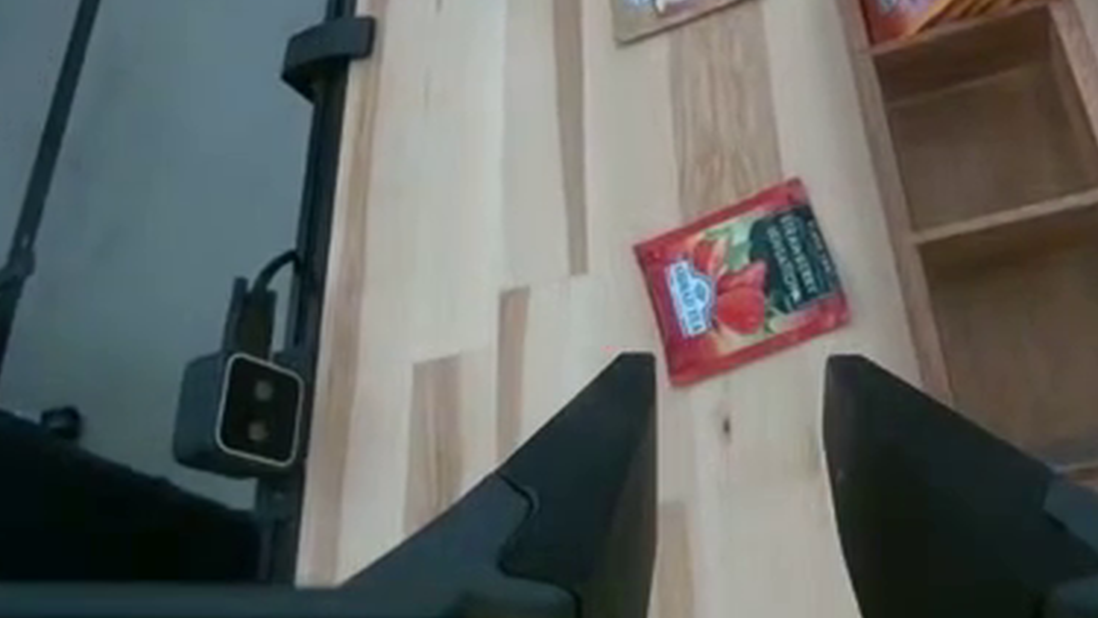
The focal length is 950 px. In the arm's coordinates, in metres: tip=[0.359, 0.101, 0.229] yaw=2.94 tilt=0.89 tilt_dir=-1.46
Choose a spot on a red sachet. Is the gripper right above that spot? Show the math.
Red sachet: pixel (742, 270)
Spot straight below the gripper: (948, 596)
Error right in the image: about -0.063 m
Error up in the image: about 0.124 m
Image right, in the arm's axes = (cos(yaw), sin(yaw)) = (cos(2.94), sin(2.94)) = (-0.980, 0.200)
Image up, in the arm's axes = (-sin(yaw), cos(yaw)) = (-0.200, -0.980)
Move = error right * image right + error up * image up = -0.063 * (-0.980, 0.200) + 0.124 * (-0.200, -0.980) = (0.037, -0.134) m
New position = tip + move = (0.359, 0.101) + (0.037, -0.134) = (0.396, -0.033) m
Length of the move = sqrt(0.037^2 + (-0.134)^2) = 0.139 m
Lined up (within 0.02 m)? 0.139 >= 0.02, so no
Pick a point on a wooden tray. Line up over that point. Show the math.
Wooden tray: pixel (1046, 309)
Spot straight below the gripper: (948, 596)
Error right in the image: about 0.046 m
Error up in the image: about 0.090 m
Image right, in the arm's axes = (cos(yaw), sin(yaw)) = (cos(2.94), sin(2.94)) = (-0.980, 0.200)
Image up, in the arm's axes = (-sin(yaw), cos(yaw)) = (-0.200, -0.980)
Move = error right * image right + error up * image up = 0.046 * (-0.980, 0.200) + 0.090 * (-0.200, -0.980) = (-0.063, -0.079) m
New position = tip + move = (0.359, 0.101) + (-0.063, -0.079) = (0.296, 0.022) m
Length of the move = sqrt((-0.063)^2 + (-0.079)^2) = 0.101 m
Lined up to begin with (within 0.02 m)? 0.101 >= 0.02, so no
